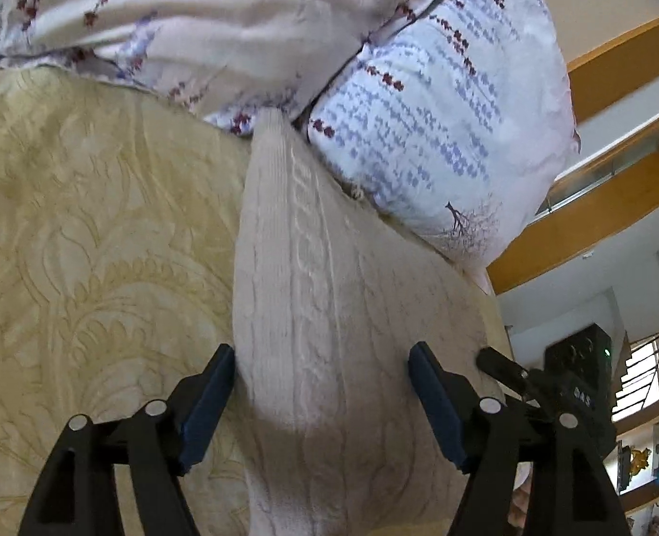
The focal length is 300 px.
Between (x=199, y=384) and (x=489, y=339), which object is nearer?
(x=199, y=384)

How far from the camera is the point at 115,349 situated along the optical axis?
88mm

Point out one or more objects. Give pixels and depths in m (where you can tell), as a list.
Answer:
- bed [63,230]
- cream cable-knit sweater [322,298]
- flowered pillow [447,120]: 0.223 m

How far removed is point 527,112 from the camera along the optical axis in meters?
0.242

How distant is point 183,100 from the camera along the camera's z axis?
0.502 feet

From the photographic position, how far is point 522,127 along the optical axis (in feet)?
0.817

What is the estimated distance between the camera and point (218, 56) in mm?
134

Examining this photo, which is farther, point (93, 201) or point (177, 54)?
point (177, 54)

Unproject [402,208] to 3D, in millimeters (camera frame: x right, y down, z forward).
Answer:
(70, -57, 273)

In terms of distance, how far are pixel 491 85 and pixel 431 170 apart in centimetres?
11.4

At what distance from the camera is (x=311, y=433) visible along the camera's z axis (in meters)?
0.093

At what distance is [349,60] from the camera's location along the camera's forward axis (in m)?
0.201

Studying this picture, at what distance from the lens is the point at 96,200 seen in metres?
0.102

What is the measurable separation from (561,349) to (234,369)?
0.314m

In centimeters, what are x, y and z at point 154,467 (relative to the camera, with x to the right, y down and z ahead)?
(-4.1, 4.6, 4.8)

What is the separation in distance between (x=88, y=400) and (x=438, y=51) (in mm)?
319

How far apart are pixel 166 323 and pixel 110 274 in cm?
3.2

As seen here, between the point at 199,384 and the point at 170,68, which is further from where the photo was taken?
the point at 170,68
